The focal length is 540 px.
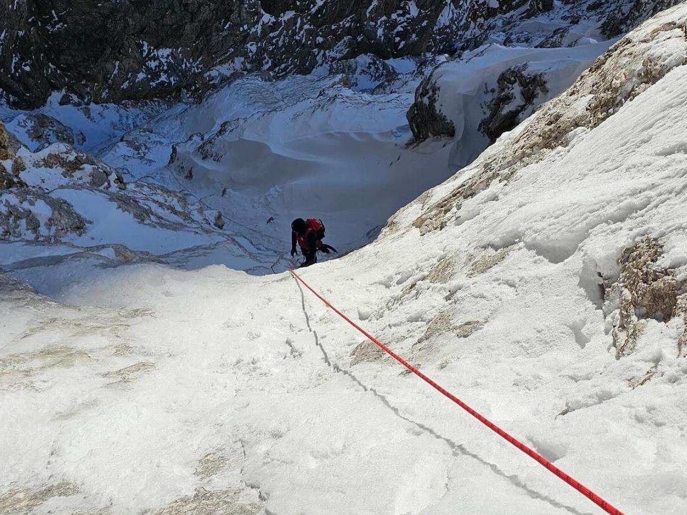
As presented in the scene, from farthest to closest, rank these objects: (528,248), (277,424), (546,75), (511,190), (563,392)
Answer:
(546,75) > (511,190) > (528,248) > (277,424) > (563,392)

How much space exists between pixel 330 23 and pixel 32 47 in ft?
54.6

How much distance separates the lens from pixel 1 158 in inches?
507

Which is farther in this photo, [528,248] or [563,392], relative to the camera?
[528,248]

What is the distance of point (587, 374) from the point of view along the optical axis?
227 centimetres

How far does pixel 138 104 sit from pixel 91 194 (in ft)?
70.9

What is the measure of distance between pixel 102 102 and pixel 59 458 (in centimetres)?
3204

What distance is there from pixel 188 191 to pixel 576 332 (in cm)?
1891

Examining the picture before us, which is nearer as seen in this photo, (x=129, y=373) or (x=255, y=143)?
(x=129, y=373)

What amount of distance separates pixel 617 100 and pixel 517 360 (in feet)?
11.8

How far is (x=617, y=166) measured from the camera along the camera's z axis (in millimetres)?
3744

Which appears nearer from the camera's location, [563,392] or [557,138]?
[563,392]

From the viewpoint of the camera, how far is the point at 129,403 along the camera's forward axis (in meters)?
3.47

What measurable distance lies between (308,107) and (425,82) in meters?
5.77

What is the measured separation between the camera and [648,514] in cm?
149

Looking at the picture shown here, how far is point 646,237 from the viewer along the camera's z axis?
272 centimetres

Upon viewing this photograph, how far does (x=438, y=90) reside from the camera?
48.2 feet

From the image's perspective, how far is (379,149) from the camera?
17041 millimetres

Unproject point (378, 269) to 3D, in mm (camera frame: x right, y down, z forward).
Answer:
(361, 127, 5556)

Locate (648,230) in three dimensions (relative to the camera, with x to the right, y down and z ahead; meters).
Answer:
(1.58, -0.14, 2.74)

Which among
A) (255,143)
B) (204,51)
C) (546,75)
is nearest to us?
(546,75)

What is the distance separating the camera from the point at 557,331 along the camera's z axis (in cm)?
270

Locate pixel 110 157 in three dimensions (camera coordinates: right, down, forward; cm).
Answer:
(-1029, -441, 2395)
